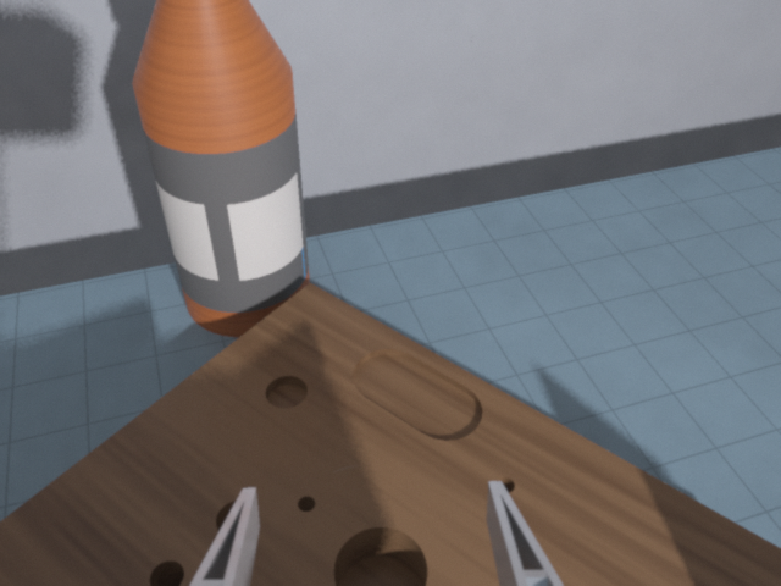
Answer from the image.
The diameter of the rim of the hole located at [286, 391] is 0.015 m.
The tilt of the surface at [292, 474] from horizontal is 0°.
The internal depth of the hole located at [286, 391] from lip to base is 0.005 m.
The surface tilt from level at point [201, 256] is 90°.
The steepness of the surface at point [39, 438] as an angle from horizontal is 0°.
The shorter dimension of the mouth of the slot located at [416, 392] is 0.026 m.
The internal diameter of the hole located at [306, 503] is 0.005 m.
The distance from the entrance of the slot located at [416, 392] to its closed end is 0.003 m.
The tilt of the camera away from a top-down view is 47°.
